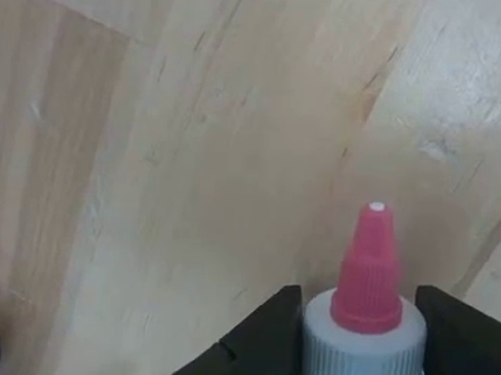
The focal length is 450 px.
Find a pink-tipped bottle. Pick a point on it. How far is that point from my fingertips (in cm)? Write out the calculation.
Where the fingertips would meet: pixel (359, 301), depth ≈ 10.9 cm
Pink-tipped bottle: pixel (366, 285), depth ≈ 9.0 cm
Ahead = object depth − fingertip depth = 9.0 − 10.9 = -1.9 cm
Right of the fingertips ≈ 0.0 cm
Down from the fingertips ≈ -0.6 cm
Total distance = √(ahead² + right² + down²) = √((-1.9)² + 0.0² + (-0.6)²) = 2.0 cm
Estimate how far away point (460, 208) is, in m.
0.11
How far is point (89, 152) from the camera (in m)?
0.10
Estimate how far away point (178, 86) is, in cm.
9.5
